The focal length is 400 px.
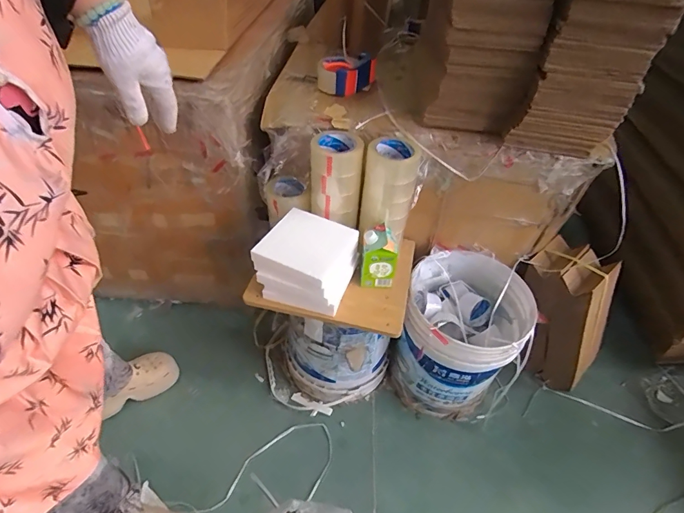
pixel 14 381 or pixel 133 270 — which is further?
pixel 133 270

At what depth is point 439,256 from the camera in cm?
105.7

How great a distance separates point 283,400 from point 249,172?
0.646 meters

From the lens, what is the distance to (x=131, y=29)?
46.6cm

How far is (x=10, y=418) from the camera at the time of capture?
0.472 meters

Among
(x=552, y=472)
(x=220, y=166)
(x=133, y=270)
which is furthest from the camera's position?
(x=133, y=270)

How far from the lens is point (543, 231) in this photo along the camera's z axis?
3.407 feet

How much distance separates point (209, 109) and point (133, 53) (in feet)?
1.224

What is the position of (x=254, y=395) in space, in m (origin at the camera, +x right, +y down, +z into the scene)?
(-0.258, 0.409, 1.186)

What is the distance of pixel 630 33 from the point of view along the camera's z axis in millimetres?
650

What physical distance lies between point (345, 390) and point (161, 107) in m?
0.845

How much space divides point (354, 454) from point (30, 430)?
77.8 centimetres

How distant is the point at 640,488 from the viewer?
1044 millimetres

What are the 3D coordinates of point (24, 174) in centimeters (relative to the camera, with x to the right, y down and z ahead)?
(-18.7, -4.8, 23.6)

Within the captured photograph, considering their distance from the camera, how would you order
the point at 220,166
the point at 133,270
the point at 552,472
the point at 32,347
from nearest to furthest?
the point at 32,347 → the point at 220,166 → the point at 552,472 → the point at 133,270

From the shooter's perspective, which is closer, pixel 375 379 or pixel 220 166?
pixel 220 166

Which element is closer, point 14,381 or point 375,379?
point 14,381

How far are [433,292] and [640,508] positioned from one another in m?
0.731

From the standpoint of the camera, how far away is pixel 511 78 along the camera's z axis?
29.83 inches

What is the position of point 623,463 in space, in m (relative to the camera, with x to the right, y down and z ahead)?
(0.749, 0.553, 1.086)

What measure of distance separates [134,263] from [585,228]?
1.745 meters

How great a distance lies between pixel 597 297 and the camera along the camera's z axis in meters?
1.022

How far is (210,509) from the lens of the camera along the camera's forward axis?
959mm
